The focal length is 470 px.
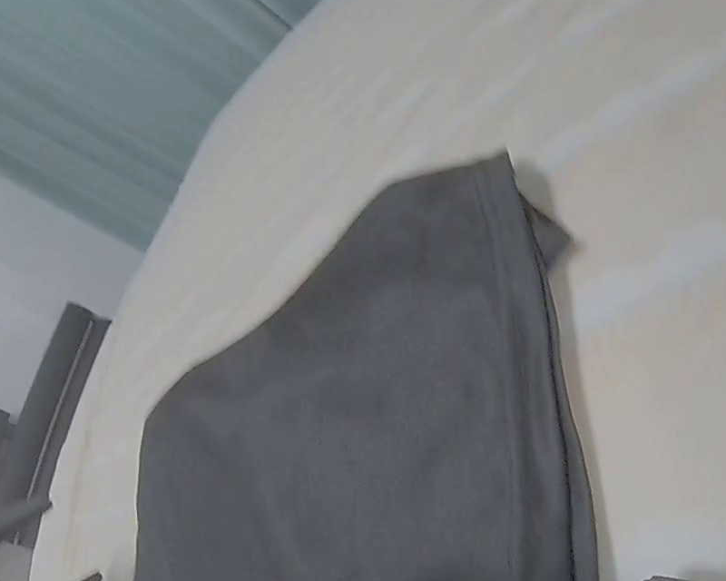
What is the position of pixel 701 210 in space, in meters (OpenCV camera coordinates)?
(0.100, -0.027, 0.120)

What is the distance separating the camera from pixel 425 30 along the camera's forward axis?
0.383 meters

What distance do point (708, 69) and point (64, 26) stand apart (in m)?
2.142

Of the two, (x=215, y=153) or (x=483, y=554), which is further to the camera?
(x=215, y=153)

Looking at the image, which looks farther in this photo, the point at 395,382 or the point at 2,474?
the point at 2,474

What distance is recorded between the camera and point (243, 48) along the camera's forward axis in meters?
1.625

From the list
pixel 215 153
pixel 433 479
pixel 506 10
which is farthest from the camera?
pixel 215 153

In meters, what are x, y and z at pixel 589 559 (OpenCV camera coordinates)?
(0.055, 0.065, 0.095)

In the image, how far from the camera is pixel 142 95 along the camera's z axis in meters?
1.825

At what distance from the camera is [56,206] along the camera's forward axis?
2393 mm

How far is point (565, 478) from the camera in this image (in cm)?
11.0

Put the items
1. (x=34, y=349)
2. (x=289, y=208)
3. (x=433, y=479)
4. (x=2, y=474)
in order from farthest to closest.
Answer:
(x=34, y=349) > (x=2, y=474) > (x=289, y=208) > (x=433, y=479)

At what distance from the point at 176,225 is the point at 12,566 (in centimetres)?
175.7

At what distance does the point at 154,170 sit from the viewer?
7.073 ft

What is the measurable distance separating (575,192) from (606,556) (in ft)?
0.410

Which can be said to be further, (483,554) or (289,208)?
(289,208)

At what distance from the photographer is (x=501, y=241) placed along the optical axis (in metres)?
0.162

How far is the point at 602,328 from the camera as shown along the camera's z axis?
0.128m

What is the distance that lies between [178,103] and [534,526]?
208.8 cm

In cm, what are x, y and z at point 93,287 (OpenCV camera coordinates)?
(-144.9, -4.8, 238.3)

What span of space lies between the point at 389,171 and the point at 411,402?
0.552 ft

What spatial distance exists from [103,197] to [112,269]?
400mm

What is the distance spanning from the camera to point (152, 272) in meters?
0.901
